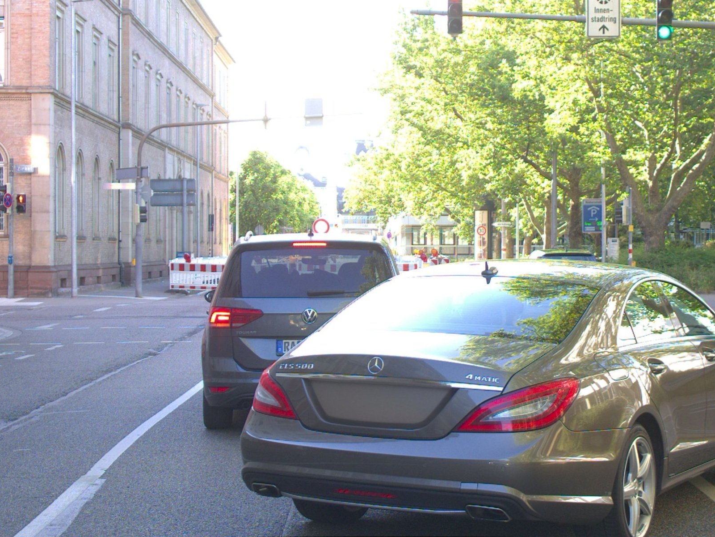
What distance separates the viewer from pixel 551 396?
6747 mm

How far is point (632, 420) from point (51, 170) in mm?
38655

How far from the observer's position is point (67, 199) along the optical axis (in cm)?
4458

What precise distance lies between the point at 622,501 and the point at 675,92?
4198 centimetres

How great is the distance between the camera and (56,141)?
145 feet

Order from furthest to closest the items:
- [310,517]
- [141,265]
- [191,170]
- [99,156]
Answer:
[191,170] → [141,265] → [99,156] → [310,517]

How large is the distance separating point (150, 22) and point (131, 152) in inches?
218

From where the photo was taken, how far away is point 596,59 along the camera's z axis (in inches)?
1853

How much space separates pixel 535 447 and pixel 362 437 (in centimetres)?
81

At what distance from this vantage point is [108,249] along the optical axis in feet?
170

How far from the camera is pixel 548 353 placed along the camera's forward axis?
692 centimetres

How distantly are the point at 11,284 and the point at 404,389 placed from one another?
3910cm

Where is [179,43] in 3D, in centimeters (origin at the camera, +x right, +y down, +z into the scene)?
(-782, -981, 6743)

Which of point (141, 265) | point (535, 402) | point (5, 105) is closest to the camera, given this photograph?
point (535, 402)

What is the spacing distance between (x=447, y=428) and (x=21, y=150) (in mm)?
39322

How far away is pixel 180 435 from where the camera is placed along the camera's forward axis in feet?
40.5

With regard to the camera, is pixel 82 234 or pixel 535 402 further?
pixel 82 234

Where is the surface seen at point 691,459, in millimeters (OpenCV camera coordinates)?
(1728, 981, 7898)

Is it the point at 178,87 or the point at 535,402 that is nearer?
the point at 535,402

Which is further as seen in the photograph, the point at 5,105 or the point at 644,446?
the point at 5,105

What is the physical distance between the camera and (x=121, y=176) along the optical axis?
178 ft

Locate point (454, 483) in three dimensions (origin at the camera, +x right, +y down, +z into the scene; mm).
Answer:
(419, 926, 6647)

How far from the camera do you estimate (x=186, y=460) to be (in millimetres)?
11324
